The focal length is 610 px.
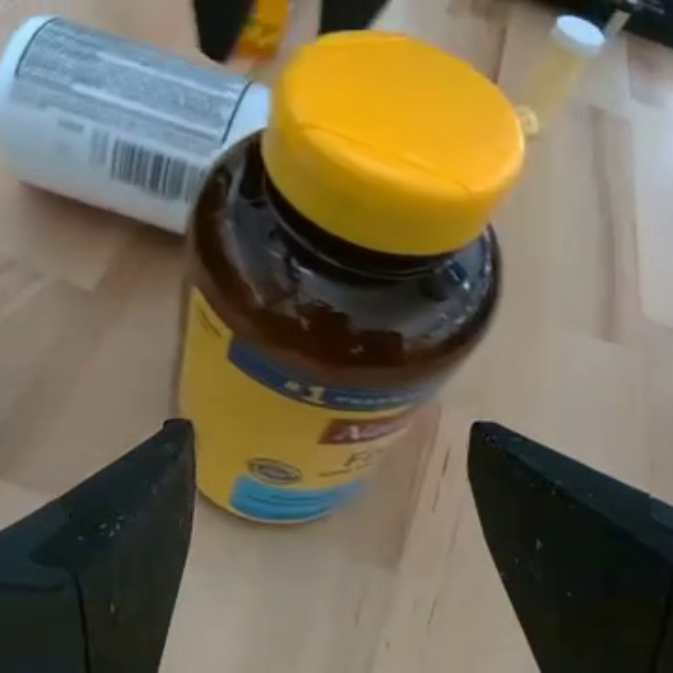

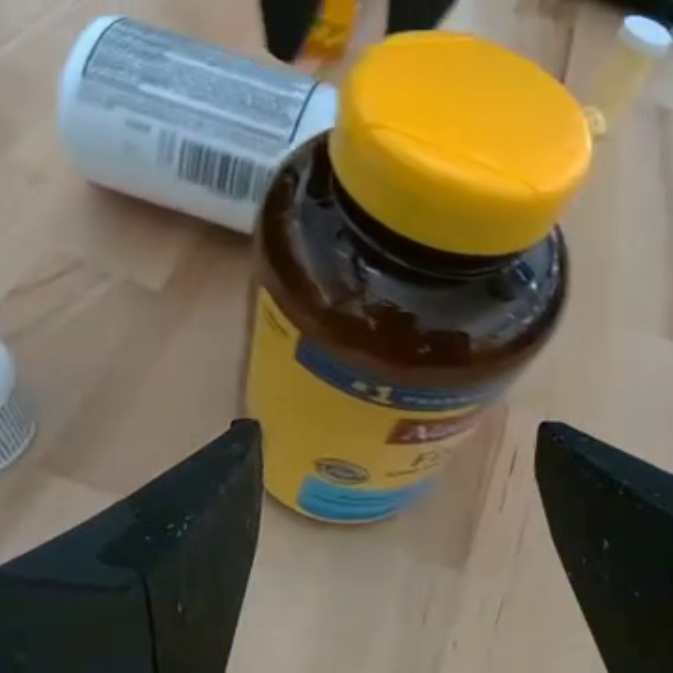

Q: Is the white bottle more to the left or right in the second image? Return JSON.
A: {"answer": "left"}
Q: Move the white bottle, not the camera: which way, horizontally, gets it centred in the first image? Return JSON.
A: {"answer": "right"}
